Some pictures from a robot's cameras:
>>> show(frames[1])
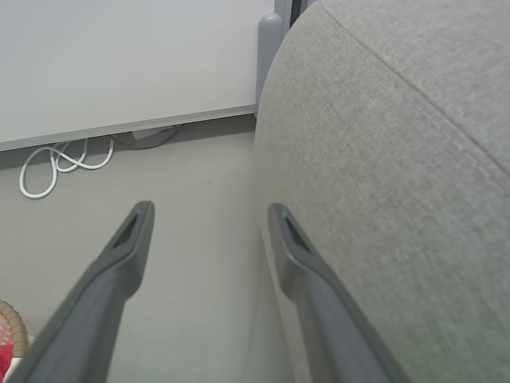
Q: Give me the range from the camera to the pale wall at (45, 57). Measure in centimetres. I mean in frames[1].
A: ~41 centimeters
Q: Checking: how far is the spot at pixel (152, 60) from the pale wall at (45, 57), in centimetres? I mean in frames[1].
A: ~17 centimeters
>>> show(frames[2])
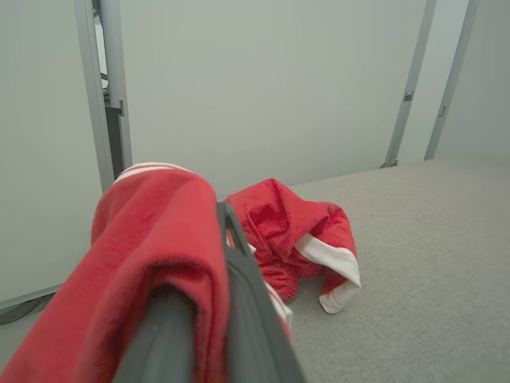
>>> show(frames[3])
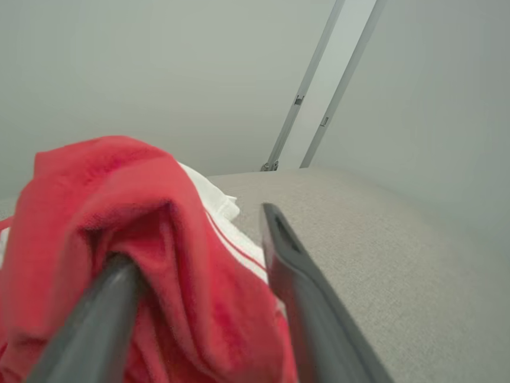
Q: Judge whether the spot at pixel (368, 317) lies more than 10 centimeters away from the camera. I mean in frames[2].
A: yes
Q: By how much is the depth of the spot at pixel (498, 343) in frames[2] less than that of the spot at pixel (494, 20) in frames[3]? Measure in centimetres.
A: 42 centimeters
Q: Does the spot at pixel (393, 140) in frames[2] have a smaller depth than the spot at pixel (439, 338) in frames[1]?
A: no
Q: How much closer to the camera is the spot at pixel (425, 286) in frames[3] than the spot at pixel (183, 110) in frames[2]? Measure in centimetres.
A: 29 centimeters
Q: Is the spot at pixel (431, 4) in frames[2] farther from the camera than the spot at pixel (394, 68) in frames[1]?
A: yes
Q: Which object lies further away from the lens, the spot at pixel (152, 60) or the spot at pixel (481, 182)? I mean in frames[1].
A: the spot at pixel (152, 60)
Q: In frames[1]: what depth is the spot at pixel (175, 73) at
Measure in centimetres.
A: ~50 centimeters
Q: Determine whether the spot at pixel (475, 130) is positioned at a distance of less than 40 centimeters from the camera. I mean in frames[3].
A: no
